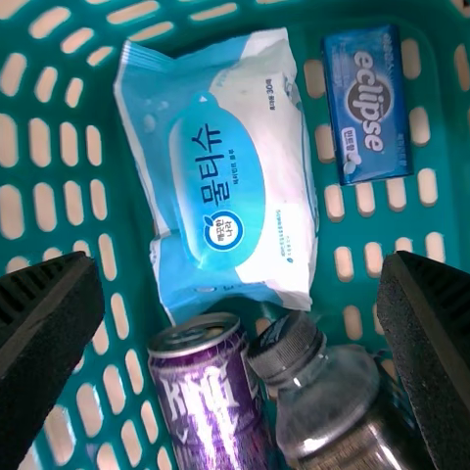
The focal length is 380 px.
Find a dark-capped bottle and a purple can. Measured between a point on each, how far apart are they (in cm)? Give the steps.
Dark-capped bottle: pixel (331, 397), depth ≈ 18.2 cm
Purple can: pixel (211, 397), depth ≈ 19.3 cm
Difference in the image plane ≈ 6.0 cm
Depth difference = 19.3 - 18.2 = 1.1 cm
Total distance = sqrt(difference in the image plane^2 + depth difference^2) = sqrt(6.0^2 + 1.1^2) = 6.1 cm
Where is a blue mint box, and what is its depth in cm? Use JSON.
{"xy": [367, 107], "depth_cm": 19.5}
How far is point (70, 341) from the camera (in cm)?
9.6
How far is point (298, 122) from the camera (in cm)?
18.4
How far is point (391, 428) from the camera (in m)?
0.176
